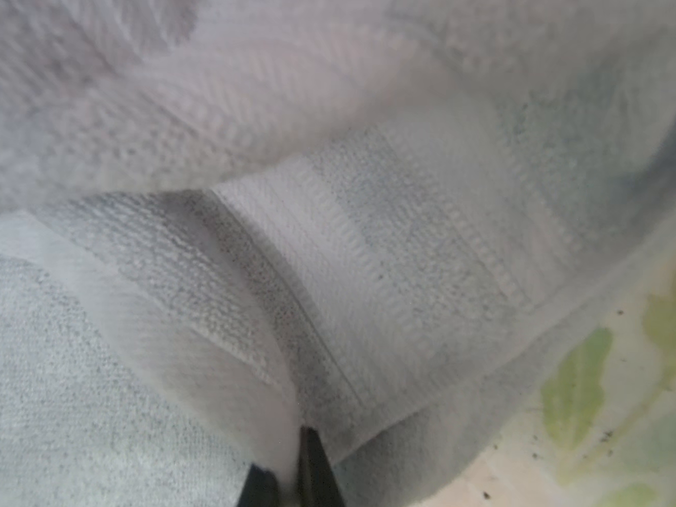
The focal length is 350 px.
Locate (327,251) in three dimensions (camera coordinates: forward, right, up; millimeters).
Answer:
(105, -4, 0)

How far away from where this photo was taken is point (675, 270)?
0.439 feet

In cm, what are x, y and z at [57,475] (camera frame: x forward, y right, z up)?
(9.7, -8.8, -6.5)

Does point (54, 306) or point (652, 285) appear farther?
point (652, 285)

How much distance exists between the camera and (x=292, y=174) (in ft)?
0.330

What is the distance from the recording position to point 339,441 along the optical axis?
109 millimetres

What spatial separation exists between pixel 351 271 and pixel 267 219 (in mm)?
30

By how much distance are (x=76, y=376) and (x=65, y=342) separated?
0.034 ft

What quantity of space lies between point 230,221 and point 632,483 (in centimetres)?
17.3

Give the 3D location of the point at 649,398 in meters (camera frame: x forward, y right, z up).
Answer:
(0.141, 0.109, -0.048)

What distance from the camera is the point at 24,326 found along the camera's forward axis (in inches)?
3.65

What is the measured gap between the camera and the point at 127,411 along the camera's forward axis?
98 mm

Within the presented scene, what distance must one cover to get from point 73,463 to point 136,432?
0.022 m

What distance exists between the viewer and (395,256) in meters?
0.107

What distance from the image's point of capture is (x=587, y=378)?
135 millimetres

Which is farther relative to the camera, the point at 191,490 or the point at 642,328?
the point at 642,328

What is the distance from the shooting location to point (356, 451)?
11.3 cm

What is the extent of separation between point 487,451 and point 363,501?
0.162 ft

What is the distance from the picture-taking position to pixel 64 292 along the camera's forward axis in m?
0.094

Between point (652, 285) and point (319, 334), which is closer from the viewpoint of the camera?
point (319, 334)

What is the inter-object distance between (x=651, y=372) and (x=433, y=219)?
0.100m
